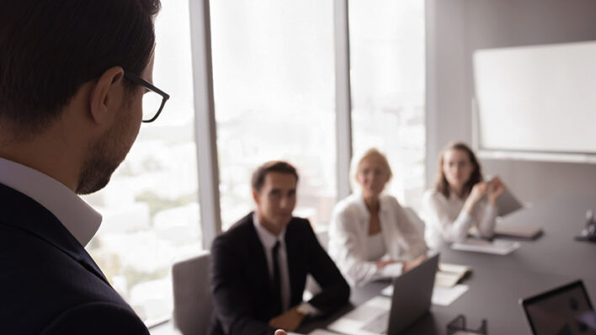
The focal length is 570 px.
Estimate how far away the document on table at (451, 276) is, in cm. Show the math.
Opposite edges: (436, 273), (471, 273)
Actual span ~ 16.8 cm
Apparent span = 471 - 436 = 35 px
Depth = focal length * actual span / apparent span = 570 * 16.8 / 35 = 273.6 cm
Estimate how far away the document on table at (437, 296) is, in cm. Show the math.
Opposite edges: (380, 292), (467, 290)
Actual span ~ 39.0 cm
Apparent span = sqrt((467 - 380)**2 + (292 - 290)**2) = 87 px
Depth = focal length * actual span / apparent span = 570 * 39.0 / 87 = 255.5 cm
